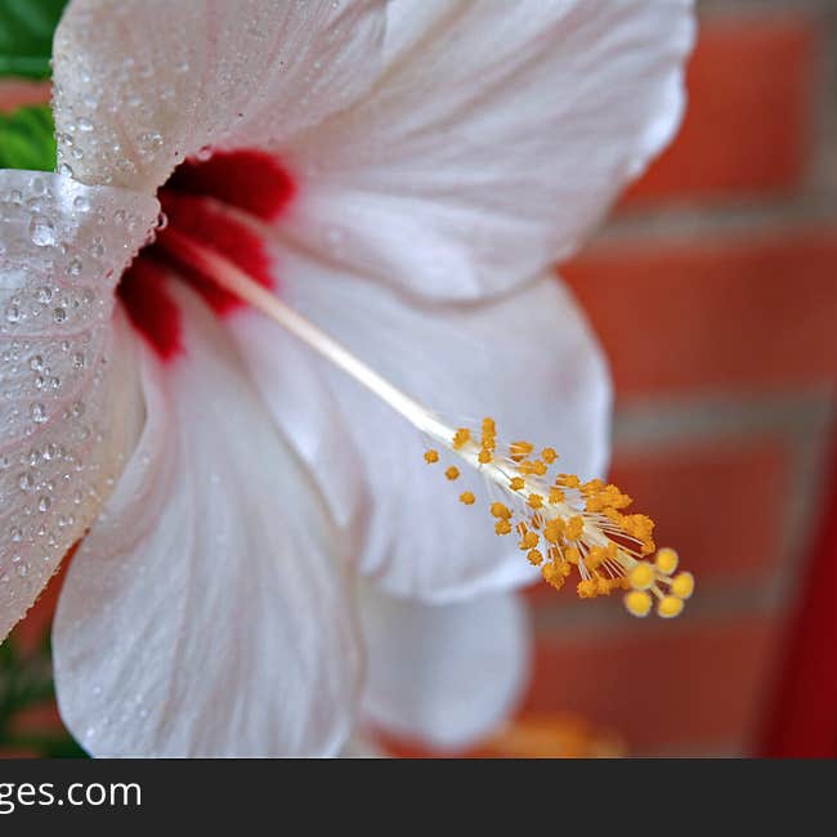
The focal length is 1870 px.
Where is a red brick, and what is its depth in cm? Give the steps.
Pixel: (659, 680)
Endpoints: (533, 683), (765, 675)
Span in pixels = sqrt((765 - 533)**2 + (683 - 675)**2) = 232 px
Real span ~ 9.5 cm
Depth = focal length * real span / span in pixels = 1870 * 9.5 / 232 = 76.6 cm
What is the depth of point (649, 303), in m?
0.671
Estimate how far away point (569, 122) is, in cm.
38.4
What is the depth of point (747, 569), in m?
0.740
